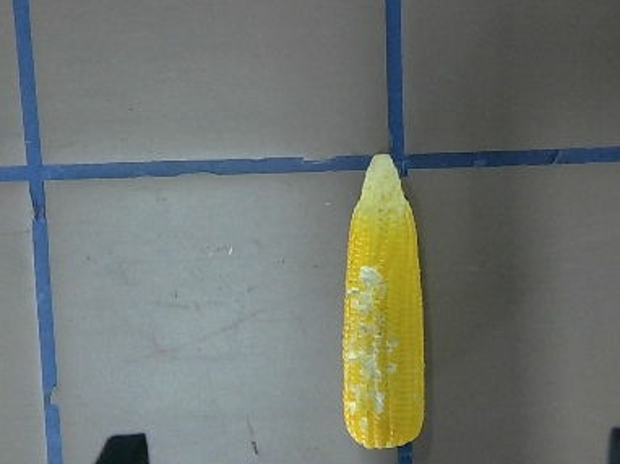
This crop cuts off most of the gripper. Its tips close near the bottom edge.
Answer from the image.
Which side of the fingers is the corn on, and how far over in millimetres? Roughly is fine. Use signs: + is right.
+31
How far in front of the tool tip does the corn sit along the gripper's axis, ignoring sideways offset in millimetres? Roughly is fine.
308
